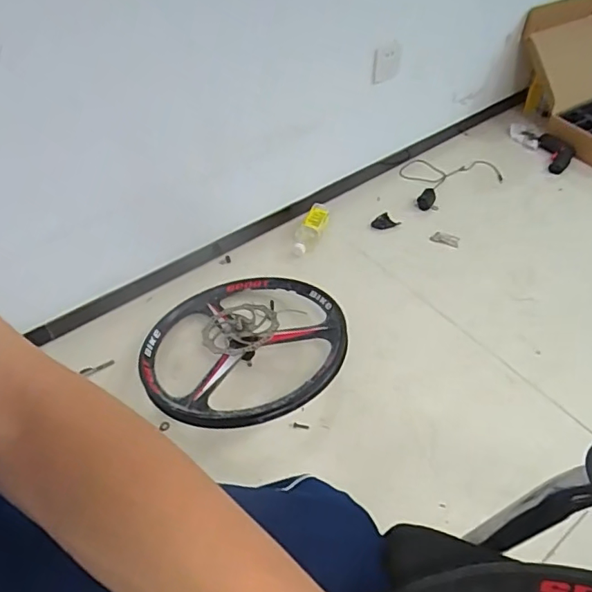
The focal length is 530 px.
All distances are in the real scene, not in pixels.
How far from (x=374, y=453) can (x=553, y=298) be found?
660 millimetres

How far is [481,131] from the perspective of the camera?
1772mm

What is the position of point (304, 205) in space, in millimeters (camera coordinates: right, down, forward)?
(24, -247, 1453)

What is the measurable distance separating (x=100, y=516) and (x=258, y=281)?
98.9cm

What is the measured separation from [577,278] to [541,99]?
887 mm

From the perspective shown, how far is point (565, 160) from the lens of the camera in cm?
158.4

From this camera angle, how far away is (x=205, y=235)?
3.999ft

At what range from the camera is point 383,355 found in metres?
1.218

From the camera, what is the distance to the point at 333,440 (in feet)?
3.386

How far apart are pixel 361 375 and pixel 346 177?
58.5 centimetres

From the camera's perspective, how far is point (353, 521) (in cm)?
41.5

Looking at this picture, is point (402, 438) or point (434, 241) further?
point (434, 241)

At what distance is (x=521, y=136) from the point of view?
1732 mm

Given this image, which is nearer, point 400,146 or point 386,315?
point 386,315

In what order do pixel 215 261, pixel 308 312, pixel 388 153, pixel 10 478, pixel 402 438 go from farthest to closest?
pixel 388 153 → pixel 215 261 → pixel 308 312 → pixel 402 438 → pixel 10 478

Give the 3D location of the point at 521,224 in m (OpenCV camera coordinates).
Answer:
(0.633, -0.201, 1.490)

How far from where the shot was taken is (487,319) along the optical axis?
118.9 cm

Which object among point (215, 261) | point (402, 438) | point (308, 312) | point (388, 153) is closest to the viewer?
point (402, 438)

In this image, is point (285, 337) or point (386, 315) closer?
point (285, 337)

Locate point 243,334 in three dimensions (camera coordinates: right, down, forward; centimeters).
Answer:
(-10.3, 7.5, 104.1)

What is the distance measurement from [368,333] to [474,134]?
0.916 metres

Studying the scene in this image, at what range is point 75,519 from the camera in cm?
25.6

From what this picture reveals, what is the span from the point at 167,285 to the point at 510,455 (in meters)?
0.829
